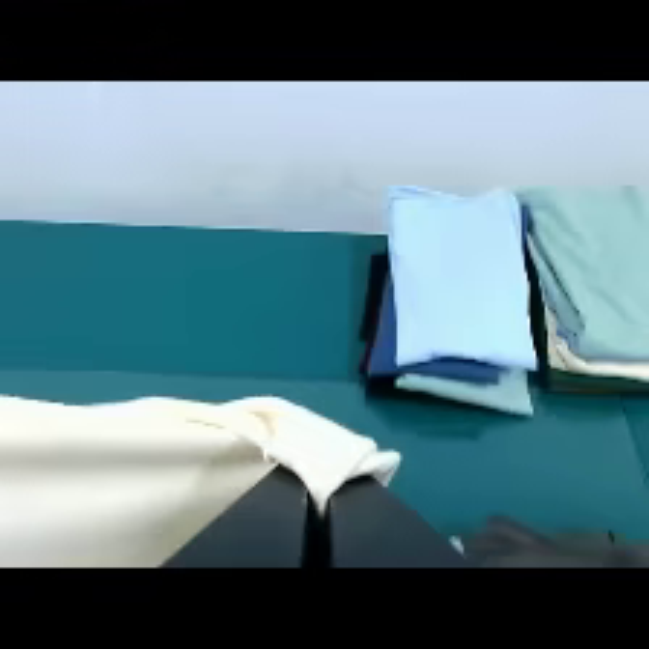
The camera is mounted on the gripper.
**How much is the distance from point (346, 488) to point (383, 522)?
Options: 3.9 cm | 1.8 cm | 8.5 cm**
1.8 cm

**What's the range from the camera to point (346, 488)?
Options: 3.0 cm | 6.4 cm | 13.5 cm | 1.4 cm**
13.5 cm

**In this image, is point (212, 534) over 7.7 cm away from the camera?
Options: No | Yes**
Yes

